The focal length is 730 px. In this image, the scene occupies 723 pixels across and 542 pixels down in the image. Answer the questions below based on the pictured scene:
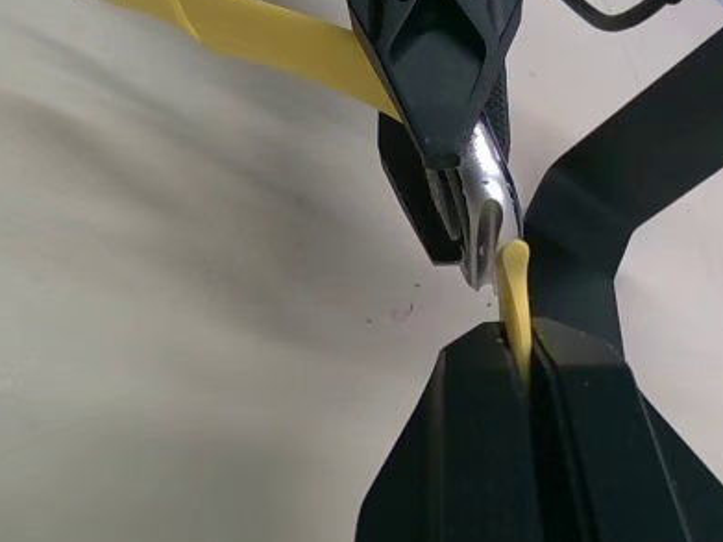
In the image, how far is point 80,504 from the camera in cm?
14.1

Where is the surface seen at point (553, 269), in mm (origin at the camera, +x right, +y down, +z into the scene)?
(73, 0, 272)

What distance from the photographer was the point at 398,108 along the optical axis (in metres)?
0.10

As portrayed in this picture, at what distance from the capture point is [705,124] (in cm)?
25.5

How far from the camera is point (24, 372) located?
148mm

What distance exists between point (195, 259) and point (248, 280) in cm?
1.5

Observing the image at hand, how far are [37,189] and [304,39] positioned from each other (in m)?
0.08

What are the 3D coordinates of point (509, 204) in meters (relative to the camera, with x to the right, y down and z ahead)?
(0.021, -0.009, 0.103)

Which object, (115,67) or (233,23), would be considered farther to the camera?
(115,67)

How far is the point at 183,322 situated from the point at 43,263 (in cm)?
3.2

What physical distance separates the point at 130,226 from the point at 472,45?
10.7 centimetres

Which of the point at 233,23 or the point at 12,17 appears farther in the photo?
the point at 12,17

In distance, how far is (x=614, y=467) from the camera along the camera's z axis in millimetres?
63

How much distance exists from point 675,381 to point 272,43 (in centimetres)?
23.2

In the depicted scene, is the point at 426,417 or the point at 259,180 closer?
the point at 426,417

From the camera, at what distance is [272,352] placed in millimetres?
184

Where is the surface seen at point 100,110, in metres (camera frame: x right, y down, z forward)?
(-0.067, -0.041, 0.195)

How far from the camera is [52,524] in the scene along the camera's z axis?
0.14m

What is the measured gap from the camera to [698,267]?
37.0cm

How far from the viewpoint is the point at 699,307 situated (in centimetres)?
34.2

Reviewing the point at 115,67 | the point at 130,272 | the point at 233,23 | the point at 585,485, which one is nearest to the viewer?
the point at 585,485

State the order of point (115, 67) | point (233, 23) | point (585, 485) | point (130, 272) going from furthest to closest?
1. point (115, 67)
2. point (130, 272)
3. point (233, 23)
4. point (585, 485)
